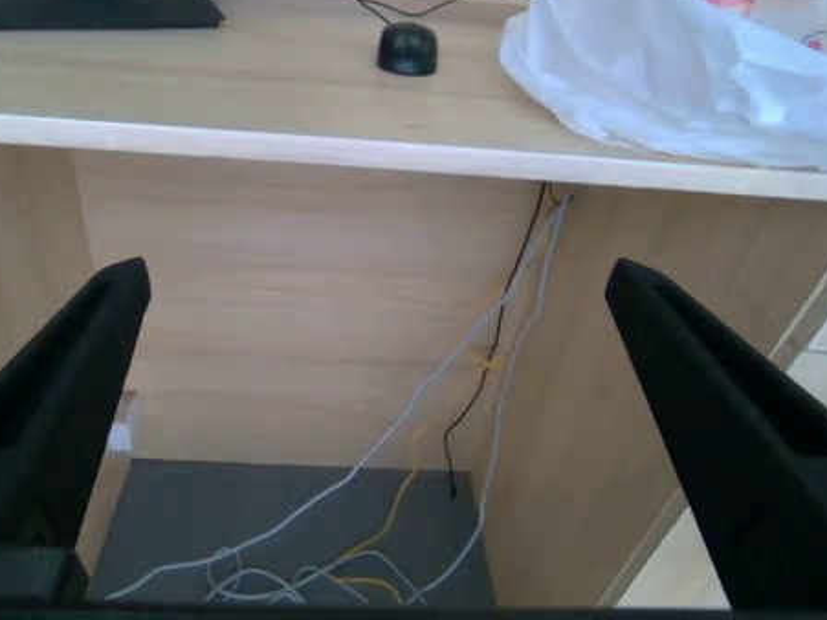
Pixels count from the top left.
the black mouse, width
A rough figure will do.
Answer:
0.05 m
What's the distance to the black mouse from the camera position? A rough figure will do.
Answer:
Close to 0.48 m.
